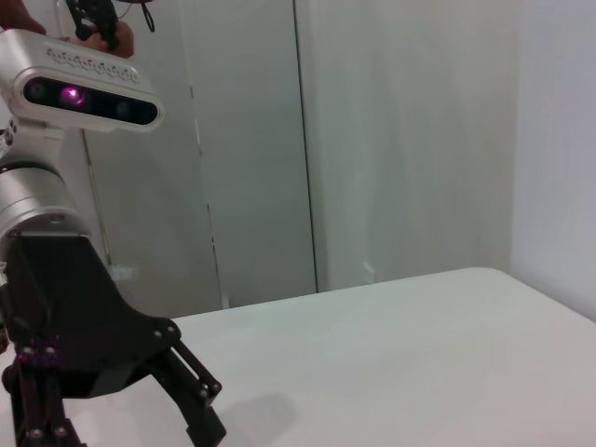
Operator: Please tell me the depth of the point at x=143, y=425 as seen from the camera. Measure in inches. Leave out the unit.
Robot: 18.2
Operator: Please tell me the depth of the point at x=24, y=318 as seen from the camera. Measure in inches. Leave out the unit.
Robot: 11.1
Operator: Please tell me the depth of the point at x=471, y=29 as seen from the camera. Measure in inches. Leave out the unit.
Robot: 39.5
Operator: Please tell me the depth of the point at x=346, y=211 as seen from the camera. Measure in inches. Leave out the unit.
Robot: 66.3
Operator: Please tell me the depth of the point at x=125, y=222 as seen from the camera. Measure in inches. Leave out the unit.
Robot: 75.3
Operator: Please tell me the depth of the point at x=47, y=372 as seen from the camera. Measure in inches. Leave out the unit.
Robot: 10.2
